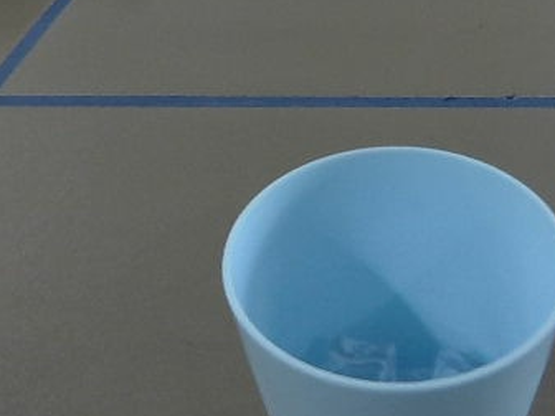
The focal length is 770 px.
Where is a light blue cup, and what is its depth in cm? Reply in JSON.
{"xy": [398, 278], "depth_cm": 21.5}
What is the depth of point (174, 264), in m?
0.290
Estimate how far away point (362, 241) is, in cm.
20.8
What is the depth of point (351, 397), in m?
0.147
